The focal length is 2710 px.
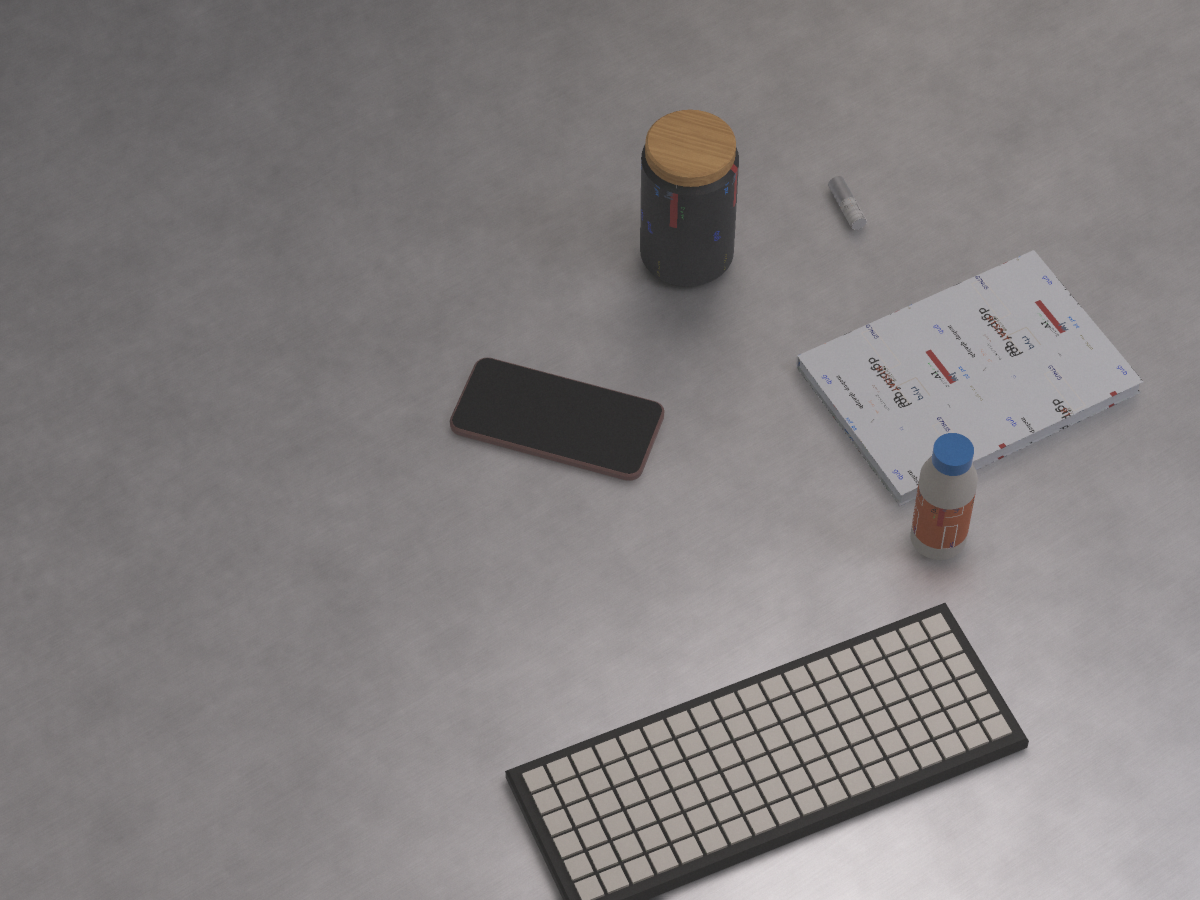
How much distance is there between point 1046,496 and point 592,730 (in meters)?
0.409

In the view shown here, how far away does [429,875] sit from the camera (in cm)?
192.1

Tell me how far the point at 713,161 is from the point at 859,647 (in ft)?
1.326

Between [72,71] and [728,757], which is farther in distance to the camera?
[72,71]

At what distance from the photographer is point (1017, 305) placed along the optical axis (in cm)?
220.0

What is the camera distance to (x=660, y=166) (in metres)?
2.125

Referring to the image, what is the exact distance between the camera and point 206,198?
2290 millimetres

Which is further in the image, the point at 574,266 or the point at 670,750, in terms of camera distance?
the point at 574,266

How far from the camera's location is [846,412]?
7.014 ft

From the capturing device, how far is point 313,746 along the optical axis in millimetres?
1982

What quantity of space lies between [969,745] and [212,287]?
73.4cm

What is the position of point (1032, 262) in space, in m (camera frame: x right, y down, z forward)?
(0.355, -0.154, 2.226)

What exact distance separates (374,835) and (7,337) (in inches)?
21.83

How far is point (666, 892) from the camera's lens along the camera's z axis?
1913 mm

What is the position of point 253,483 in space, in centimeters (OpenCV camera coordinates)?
(-27.1, 2.6, 211.9)

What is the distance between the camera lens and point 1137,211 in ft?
7.472

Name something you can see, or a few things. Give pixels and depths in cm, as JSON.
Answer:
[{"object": "jar", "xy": [688, 198], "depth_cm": 213.6}, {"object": "keyboard", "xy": [765, 761], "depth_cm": 195.4}]

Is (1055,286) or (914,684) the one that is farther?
(1055,286)
